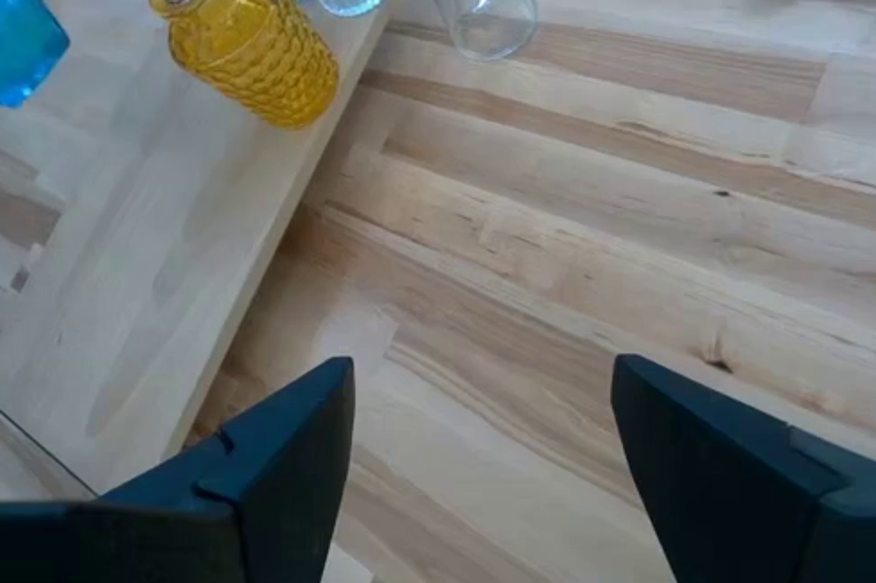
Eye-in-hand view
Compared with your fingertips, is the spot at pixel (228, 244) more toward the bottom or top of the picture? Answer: Top
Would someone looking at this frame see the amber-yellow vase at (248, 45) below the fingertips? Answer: No
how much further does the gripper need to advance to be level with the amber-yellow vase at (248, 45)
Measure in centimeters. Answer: Roughly 22.8cm
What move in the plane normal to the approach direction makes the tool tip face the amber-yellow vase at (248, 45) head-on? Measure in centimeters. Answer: Left by 10.9cm and up by 6.4cm
